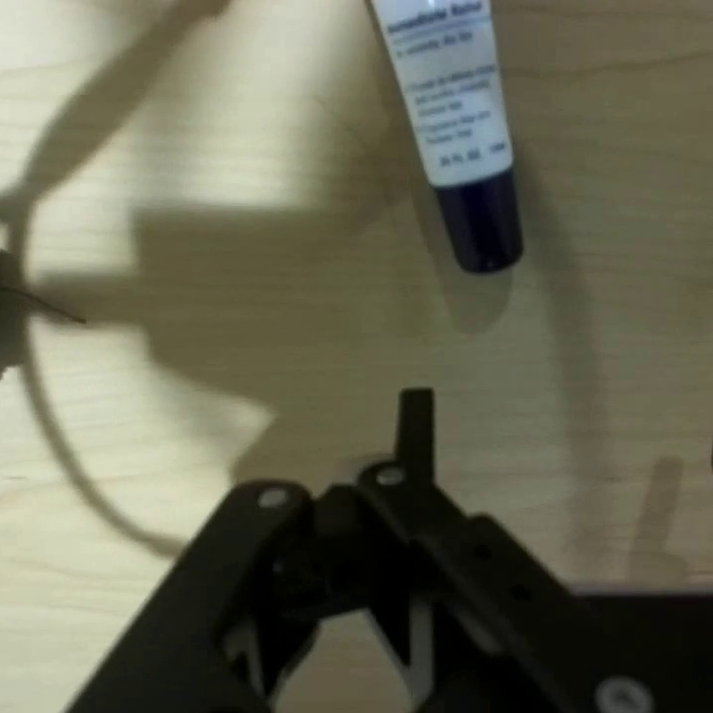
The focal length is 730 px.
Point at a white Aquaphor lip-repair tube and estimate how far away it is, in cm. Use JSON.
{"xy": [438, 31], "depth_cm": 14.4}
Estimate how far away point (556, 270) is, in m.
0.183
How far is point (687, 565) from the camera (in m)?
0.223
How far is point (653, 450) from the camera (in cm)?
20.5
